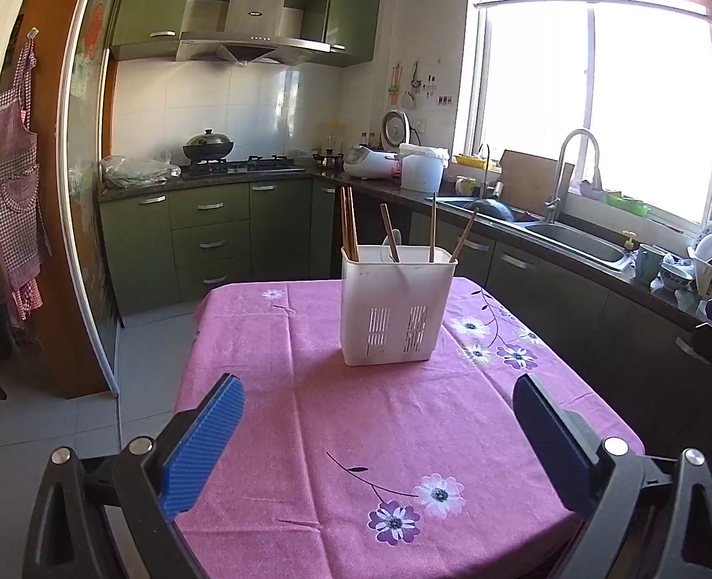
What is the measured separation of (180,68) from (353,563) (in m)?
2.478

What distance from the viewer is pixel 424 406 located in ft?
1.280

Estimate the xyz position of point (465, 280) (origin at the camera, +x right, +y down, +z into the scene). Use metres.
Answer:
(0.265, -0.022, 0.764)

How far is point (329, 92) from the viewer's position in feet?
7.463

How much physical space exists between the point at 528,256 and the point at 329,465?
0.837 metres

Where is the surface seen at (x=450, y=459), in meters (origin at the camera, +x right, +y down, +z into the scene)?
(0.101, 0.186, 0.315)

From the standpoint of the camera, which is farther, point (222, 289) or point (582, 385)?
point (222, 289)

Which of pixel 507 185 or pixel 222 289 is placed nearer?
pixel 222 289

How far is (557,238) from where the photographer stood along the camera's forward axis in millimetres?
1126

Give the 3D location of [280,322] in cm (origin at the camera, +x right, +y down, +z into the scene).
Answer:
(-12.8, 5.5, 54.9)

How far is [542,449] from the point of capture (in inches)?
3.20

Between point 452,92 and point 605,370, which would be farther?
point 452,92

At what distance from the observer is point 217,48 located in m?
1.463

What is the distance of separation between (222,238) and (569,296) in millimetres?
1719

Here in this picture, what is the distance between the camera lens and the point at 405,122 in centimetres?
163.0

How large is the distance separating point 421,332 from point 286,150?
2230 millimetres

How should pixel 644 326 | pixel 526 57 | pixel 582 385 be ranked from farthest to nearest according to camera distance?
pixel 526 57
pixel 644 326
pixel 582 385

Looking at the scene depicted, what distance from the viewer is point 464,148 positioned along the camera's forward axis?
1.724 metres

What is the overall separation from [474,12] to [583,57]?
73.2cm

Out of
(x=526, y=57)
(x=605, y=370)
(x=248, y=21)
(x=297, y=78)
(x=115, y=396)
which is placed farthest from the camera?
(x=297, y=78)

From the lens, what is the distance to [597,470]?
5.7 cm

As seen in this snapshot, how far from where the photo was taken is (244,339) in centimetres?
49.5

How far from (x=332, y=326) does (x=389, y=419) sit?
21.6 cm
